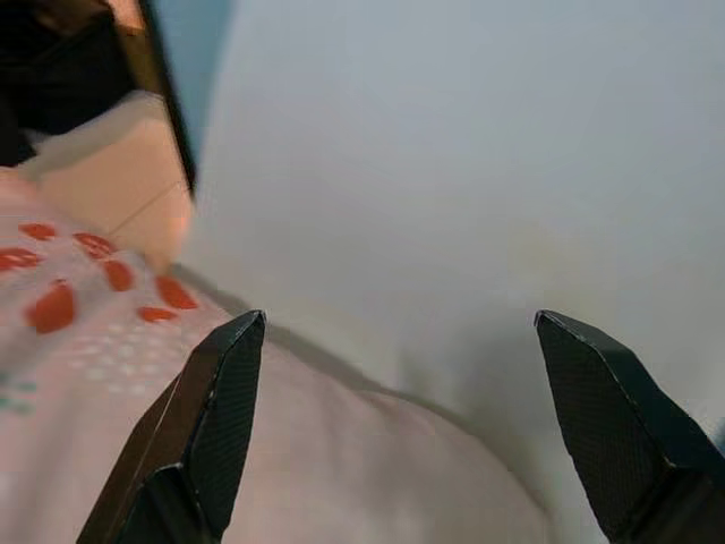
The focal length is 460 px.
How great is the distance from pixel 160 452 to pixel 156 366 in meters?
0.21

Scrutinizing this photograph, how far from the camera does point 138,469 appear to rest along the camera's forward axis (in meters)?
0.07

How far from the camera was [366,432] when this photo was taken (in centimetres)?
26.9

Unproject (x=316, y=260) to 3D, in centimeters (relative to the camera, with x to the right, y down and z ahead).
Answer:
(-3.4, -0.4, 33.4)

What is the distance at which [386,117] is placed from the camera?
263mm

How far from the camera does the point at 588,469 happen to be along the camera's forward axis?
0.09 meters

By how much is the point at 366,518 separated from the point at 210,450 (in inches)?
6.78

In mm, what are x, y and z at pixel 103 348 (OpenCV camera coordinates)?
(-146, 46, 256)

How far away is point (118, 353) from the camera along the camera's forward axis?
0.843 ft

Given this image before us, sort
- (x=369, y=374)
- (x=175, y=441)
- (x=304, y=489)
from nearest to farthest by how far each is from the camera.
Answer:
(x=175, y=441), (x=304, y=489), (x=369, y=374)

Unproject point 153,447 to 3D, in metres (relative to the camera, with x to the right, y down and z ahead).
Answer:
(-0.032, 0.028, 0.070)

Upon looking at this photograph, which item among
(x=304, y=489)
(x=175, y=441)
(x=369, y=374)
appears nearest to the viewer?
(x=175, y=441)

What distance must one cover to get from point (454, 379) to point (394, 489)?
9.7cm

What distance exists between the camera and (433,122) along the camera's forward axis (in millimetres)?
252

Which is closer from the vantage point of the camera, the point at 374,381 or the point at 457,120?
the point at 457,120

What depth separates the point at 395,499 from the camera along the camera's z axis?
0.24 meters

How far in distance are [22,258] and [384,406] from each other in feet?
0.82

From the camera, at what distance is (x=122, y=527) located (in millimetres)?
62

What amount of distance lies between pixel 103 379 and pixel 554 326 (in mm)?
230

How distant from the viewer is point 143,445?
7.0cm

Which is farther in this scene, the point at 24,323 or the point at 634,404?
the point at 24,323

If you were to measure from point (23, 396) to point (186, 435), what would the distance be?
0.20m

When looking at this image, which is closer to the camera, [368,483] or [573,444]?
[573,444]
